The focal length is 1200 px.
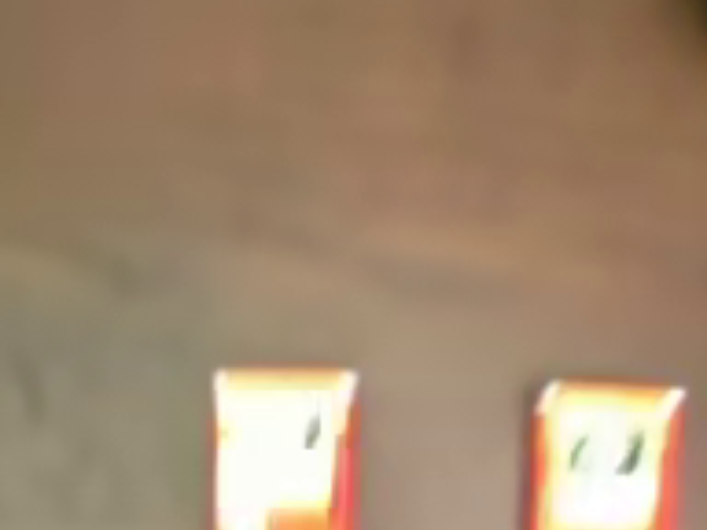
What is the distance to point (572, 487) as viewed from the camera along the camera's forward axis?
306mm

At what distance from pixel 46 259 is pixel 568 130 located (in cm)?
14.7

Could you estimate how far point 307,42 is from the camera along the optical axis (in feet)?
1.110

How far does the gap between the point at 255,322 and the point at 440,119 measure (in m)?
0.075

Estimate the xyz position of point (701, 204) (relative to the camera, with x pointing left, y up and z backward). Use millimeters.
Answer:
(-97, 16, -334)

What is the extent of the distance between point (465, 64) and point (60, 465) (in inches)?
6.13

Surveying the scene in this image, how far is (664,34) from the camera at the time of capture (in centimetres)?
34.2

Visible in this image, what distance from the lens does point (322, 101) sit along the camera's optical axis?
13.21 inches

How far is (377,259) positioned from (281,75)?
0.057 m

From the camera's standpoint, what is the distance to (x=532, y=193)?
333 millimetres

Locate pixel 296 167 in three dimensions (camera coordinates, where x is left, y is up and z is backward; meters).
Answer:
(0.015, 0.026, -0.332)

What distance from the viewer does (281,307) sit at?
0.325 metres

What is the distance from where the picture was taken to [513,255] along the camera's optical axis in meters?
0.330

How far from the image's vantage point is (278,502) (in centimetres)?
30.7

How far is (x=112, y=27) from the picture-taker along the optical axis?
1.107ft

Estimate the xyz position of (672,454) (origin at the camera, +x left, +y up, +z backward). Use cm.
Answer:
(-8.6, -5.1, -31.5)
